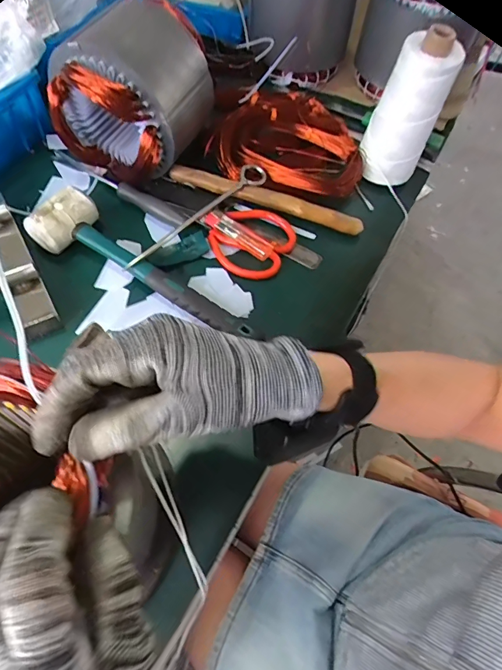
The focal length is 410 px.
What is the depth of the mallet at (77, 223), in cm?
44.0
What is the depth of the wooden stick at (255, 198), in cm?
51.1
